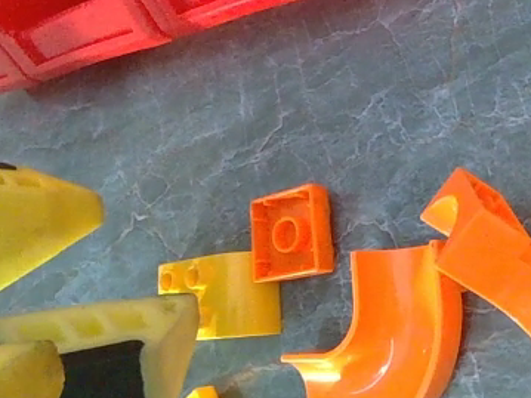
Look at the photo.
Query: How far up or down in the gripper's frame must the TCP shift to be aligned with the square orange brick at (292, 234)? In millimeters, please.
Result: Shift 51 millimeters down.
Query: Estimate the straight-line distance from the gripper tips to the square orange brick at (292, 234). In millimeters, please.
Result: Around 128 millimeters, I'd say.
